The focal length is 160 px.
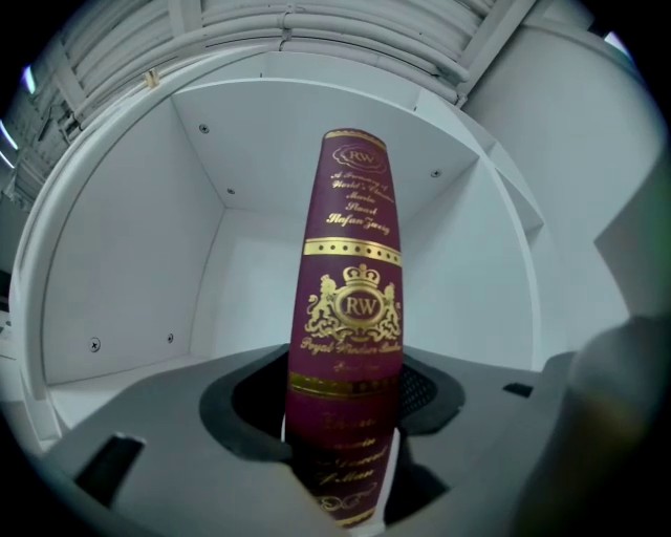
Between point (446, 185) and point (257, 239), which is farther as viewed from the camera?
point (257, 239)

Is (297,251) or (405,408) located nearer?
(405,408)

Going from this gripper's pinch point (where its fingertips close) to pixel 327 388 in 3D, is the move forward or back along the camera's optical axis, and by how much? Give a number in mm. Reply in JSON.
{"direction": "back", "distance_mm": 50}

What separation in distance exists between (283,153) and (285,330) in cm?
27.4

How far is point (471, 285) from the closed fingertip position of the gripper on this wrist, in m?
0.159

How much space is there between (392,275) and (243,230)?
0.308 meters

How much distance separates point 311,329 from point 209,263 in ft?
0.983

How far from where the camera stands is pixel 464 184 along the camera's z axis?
16.4 centimetres

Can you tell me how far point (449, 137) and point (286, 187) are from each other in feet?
0.785

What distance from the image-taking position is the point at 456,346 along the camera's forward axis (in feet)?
0.500

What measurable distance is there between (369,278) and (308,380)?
0.055 metres

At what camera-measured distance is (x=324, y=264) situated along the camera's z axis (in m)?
0.073

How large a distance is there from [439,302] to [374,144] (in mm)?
207

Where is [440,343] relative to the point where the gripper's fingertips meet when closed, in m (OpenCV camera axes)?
(0.133, 0.048, 0.068)

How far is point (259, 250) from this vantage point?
0.283m

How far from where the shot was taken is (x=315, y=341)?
66mm

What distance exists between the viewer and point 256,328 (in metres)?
0.247

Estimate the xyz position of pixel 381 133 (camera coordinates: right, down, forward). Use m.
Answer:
(0.051, -0.152, 0.144)

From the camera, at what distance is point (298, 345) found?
0.070 metres

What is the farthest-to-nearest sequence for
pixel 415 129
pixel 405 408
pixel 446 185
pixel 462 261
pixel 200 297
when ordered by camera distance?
pixel 200 297 → pixel 446 185 → pixel 462 261 → pixel 415 129 → pixel 405 408

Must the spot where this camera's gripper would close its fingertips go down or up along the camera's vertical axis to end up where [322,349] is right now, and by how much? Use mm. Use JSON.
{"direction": "up", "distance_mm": 18}

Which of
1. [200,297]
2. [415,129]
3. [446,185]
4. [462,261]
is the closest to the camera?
[415,129]

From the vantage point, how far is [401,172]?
19.2 centimetres

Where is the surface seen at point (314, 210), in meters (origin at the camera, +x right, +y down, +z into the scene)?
(-0.012, -0.033, 0.087)

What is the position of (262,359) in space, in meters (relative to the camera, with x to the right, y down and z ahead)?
(-0.039, 0.049, 0.073)

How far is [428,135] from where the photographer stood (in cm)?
13.4
